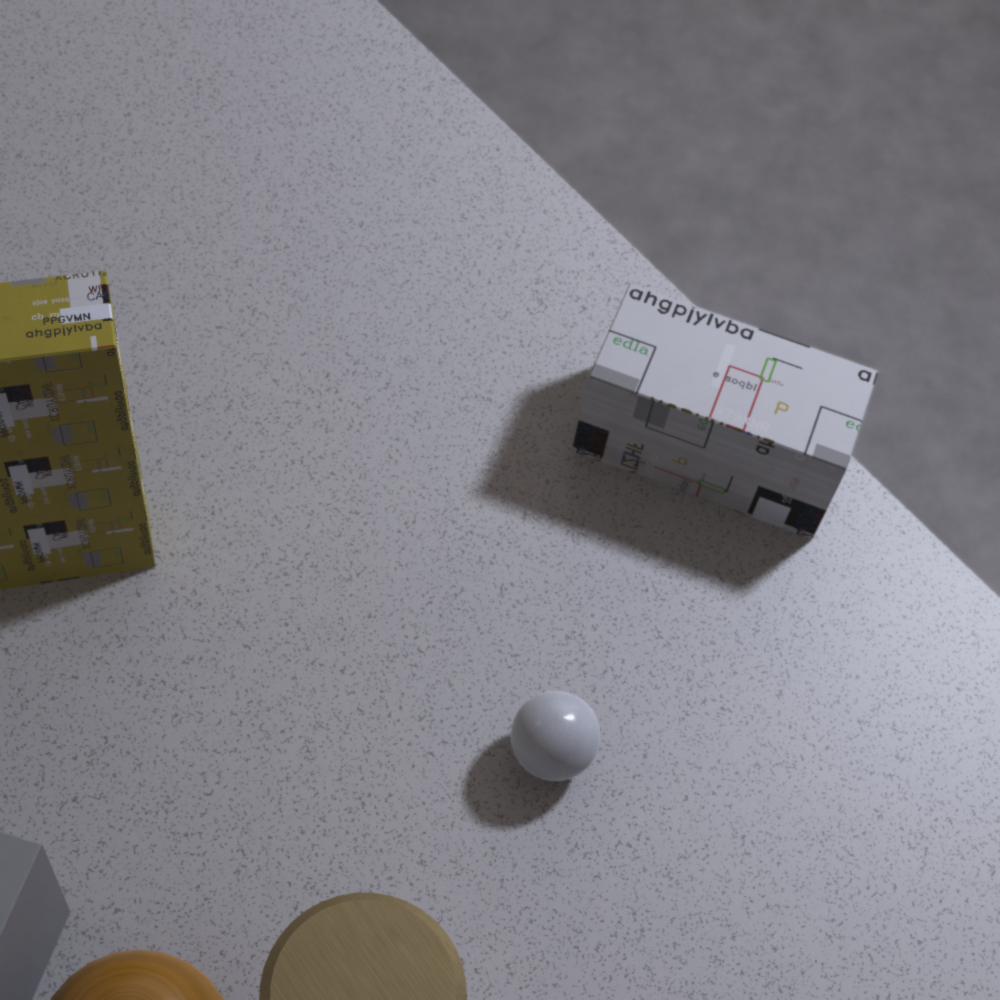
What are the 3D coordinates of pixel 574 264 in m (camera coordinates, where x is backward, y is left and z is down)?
(-0.928, -0.040, -0.127)

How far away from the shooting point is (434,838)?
2.481ft

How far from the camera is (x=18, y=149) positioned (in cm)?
93.6

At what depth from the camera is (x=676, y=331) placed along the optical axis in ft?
2.713

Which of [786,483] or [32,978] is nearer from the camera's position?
[32,978]

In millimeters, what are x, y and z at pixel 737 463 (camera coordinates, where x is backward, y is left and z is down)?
(-822, -113, -17)

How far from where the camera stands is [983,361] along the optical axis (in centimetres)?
208.1

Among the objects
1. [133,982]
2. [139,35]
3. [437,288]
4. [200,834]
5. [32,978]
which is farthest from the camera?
[139,35]

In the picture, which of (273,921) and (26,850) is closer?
(26,850)

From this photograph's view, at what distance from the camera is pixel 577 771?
754 millimetres

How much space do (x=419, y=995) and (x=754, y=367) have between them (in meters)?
0.351

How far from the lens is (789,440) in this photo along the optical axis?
80.0 cm

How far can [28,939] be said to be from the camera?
0.673 metres

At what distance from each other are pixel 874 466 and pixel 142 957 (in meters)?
1.461

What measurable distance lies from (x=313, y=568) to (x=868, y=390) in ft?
0.910

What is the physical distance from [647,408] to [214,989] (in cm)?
32.8

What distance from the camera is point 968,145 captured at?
2.263m
